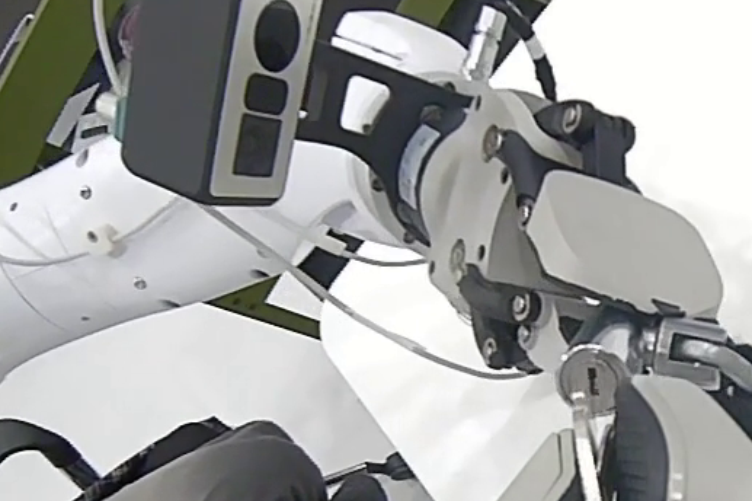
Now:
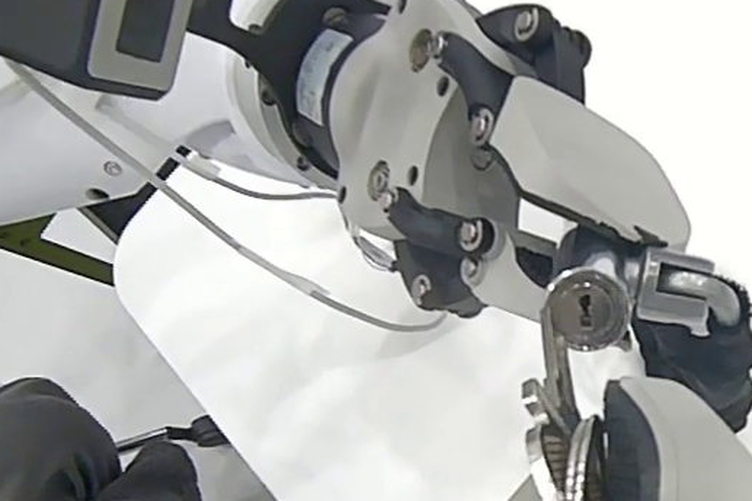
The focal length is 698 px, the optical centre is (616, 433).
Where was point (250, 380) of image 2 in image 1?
[431, 414]
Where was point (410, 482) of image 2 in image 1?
out of view
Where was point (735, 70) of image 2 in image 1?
out of view
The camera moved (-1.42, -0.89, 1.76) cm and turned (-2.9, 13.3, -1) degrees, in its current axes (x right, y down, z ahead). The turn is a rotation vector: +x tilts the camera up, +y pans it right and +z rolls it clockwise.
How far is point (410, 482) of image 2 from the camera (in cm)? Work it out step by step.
In image 1: out of view, so can't triangulate
Depth by eye ≈ 46.0 cm
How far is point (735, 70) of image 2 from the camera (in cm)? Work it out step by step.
In image 1: out of view, so can't triangulate
Depth by eye ≈ 44.4 cm
